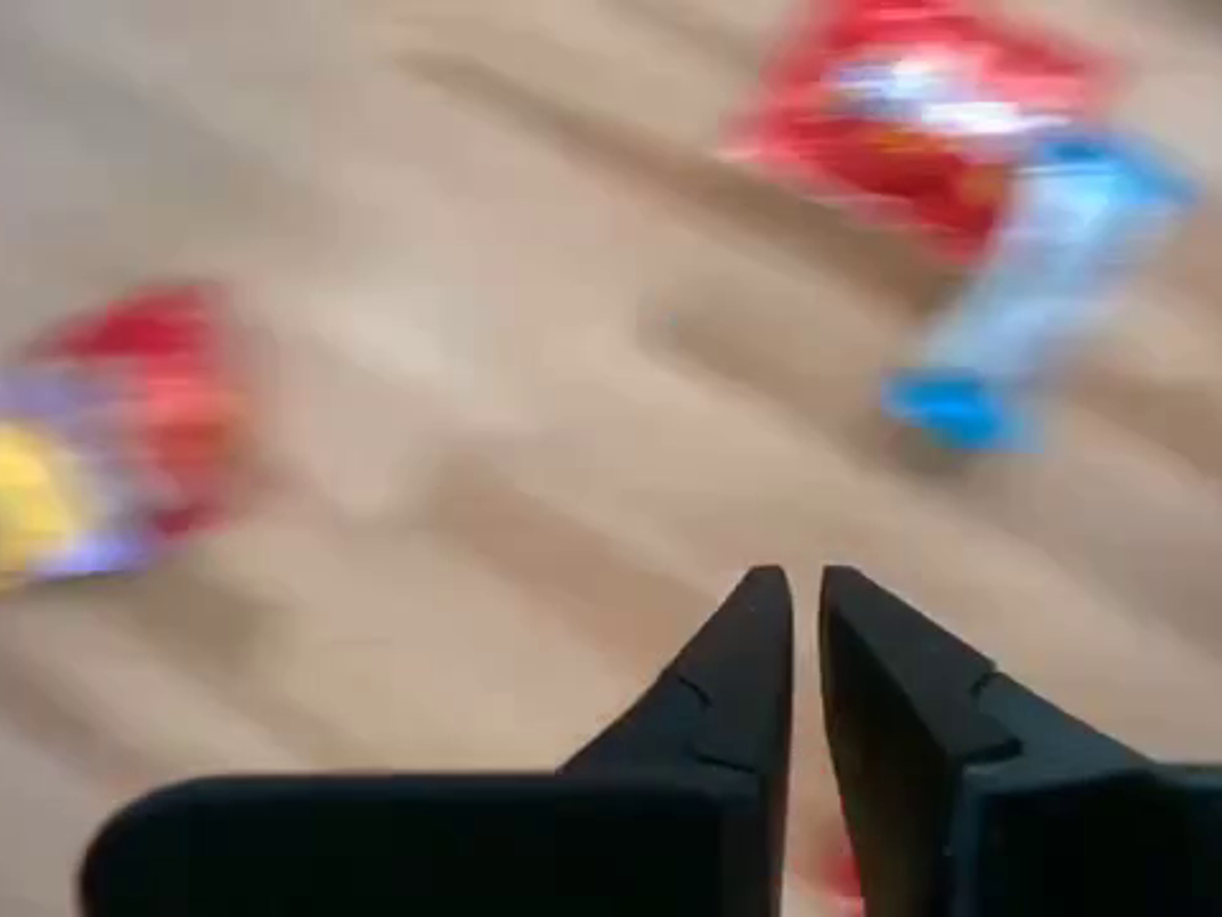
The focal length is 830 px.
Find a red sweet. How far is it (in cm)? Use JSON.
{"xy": [912, 90], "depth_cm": 23.9}
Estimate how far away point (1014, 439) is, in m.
0.25
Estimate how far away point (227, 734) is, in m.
0.28
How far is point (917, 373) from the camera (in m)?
0.25
